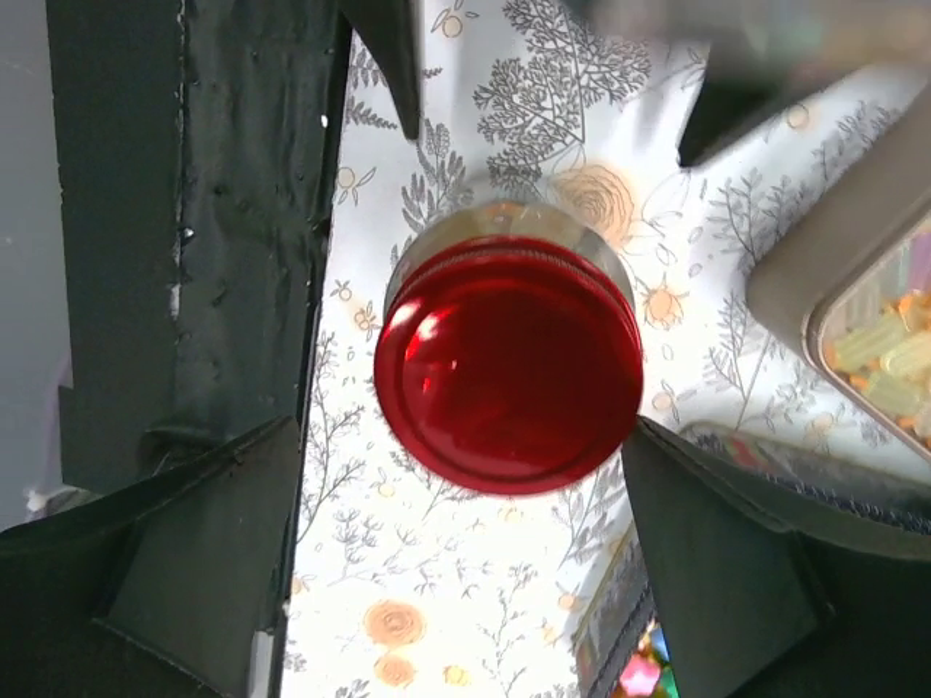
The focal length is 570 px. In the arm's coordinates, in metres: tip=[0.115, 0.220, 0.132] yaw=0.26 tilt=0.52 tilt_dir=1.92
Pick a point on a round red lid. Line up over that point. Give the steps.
Round red lid: at (506, 362)
Where the gripper would land: (460, 428)
Error right in the image ≈ 0.011 m
Error up in the image ≈ 0.025 m
Image right, in the arm's axes = (cos(yaw), sin(yaw)) = (cos(0.26), sin(0.26)) = (0.966, 0.257)
Image up, in the arm's axes = (-sin(yaw), cos(yaw)) = (-0.257, 0.966)
Move = error right × image right + error up × image up = 0.011 × (0.966, 0.257) + 0.025 × (-0.257, 0.966) = (0.004, 0.027) m
Target = tip + move = (0.115, 0.220) + (0.004, 0.027) = (0.119, 0.247) m
Length of the move = √(0.004² + 0.027²) = 0.027 m
Lined up to begin with (within 0.02 m)? 0.027 ≥ 0.02, so no
